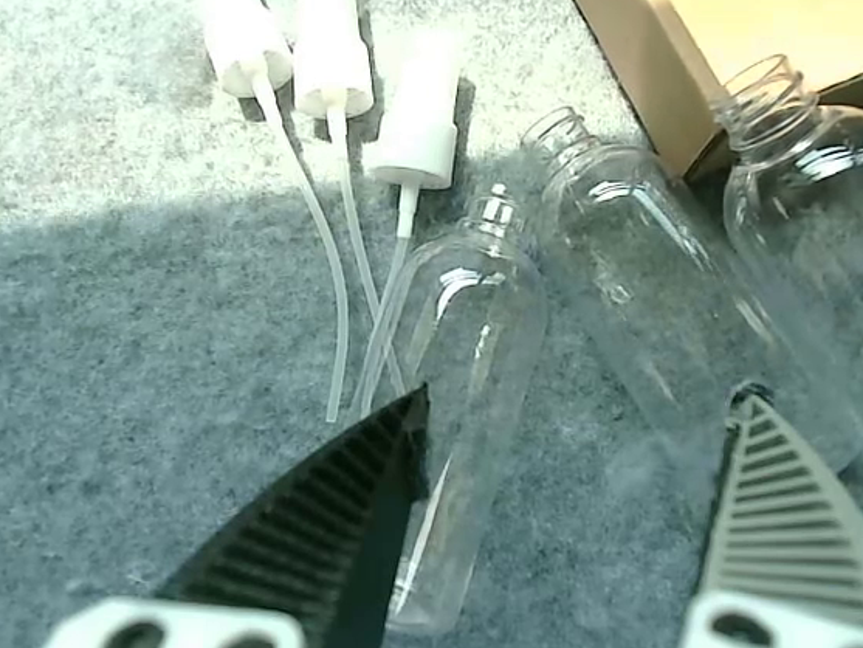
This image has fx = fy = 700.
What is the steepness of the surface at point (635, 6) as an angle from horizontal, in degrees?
87
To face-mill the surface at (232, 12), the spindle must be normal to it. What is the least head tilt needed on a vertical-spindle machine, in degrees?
33
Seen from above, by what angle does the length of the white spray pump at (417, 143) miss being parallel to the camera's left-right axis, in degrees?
76
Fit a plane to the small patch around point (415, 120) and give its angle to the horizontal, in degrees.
10
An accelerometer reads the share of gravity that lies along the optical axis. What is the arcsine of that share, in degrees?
81
